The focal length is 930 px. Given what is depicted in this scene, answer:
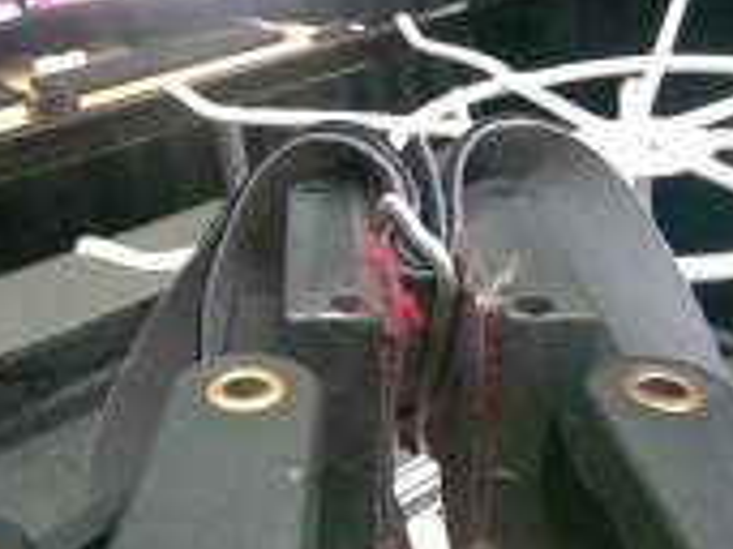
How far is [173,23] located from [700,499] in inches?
73.80

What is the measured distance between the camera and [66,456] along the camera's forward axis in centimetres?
185.5

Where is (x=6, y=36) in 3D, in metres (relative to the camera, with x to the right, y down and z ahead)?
(-0.660, -0.436, 1.646)

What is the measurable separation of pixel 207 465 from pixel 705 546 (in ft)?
0.11

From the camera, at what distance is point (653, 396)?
0.08 meters

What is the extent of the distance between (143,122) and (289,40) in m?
0.53

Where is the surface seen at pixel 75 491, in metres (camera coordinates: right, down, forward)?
(-0.551, 0.406, 1.751)

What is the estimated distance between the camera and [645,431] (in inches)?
2.83

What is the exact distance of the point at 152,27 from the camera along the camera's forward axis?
1.79 metres

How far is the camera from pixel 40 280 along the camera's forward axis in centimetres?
174.2

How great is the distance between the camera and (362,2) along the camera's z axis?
8.171 ft

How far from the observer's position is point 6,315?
1.72 m

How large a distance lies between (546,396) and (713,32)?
61.02 inches

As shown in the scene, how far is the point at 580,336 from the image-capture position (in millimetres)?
83
